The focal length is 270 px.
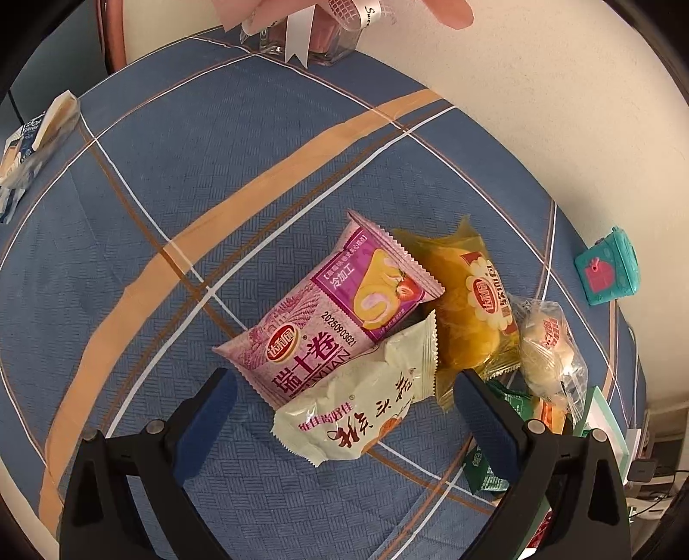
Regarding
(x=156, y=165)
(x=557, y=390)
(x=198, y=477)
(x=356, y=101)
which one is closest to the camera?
(x=198, y=477)

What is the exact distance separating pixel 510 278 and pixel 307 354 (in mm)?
183

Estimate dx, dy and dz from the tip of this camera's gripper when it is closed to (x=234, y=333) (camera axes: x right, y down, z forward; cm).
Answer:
(-5.9, -1.4, 0.3)

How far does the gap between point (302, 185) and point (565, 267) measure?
0.303m

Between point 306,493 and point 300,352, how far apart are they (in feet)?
0.288

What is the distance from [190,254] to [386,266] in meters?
0.114

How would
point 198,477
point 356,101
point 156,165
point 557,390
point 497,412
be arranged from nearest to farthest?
point 497,412, point 198,477, point 557,390, point 156,165, point 356,101

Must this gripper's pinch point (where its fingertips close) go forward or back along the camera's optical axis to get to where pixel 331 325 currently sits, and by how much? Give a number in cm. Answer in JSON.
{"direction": "back", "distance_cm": 2.1}

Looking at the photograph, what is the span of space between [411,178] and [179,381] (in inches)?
8.57

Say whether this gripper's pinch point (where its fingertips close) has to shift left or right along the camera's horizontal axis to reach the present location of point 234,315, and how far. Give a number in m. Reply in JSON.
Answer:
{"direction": "left", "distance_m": 0.059}

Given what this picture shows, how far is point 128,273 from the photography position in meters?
0.124

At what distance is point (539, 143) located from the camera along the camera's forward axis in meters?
0.238

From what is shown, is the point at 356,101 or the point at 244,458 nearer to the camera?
the point at 244,458

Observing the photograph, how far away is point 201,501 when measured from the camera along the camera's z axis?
99mm

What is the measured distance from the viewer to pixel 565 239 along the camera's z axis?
252 millimetres

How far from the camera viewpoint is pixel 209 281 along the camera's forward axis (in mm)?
138

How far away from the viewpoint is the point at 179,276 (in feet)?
0.438

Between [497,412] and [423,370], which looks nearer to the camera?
[497,412]

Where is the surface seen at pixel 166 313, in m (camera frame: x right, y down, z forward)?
(-0.100, 0.010, 0.126)

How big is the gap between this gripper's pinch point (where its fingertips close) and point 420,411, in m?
0.062

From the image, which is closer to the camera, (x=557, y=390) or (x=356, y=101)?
(x=557, y=390)

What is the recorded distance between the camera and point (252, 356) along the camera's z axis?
10.8 cm

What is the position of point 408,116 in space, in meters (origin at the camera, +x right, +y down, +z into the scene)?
(0.070, -0.191, 0.231)

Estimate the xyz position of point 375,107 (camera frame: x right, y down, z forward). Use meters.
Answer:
(0.034, -0.194, 0.223)

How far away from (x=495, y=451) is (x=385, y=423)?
0.063m

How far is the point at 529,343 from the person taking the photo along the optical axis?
123mm

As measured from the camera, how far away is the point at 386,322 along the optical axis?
0.116 metres
